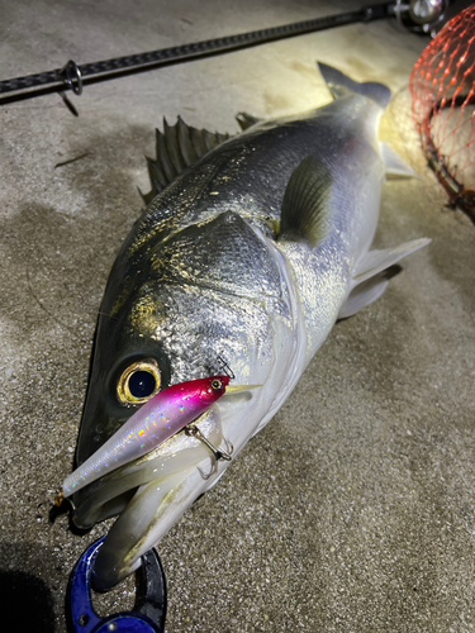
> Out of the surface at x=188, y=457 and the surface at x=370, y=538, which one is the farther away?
the surface at x=370, y=538
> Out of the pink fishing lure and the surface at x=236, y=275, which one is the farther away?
the surface at x=236, y=275
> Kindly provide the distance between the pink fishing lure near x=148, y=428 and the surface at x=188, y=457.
2.8 cm
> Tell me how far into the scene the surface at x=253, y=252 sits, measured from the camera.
30.5 cm
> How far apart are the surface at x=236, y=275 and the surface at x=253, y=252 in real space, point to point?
2.7 cm
